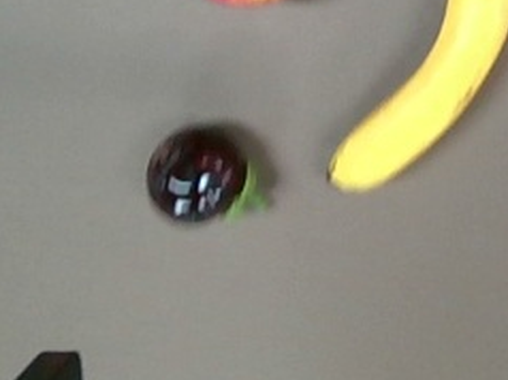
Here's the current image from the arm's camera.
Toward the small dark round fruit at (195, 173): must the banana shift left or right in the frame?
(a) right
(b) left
(b) left
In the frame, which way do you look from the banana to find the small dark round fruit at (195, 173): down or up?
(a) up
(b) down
(b) down
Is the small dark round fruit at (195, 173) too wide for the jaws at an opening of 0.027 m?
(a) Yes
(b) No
(a) Yes
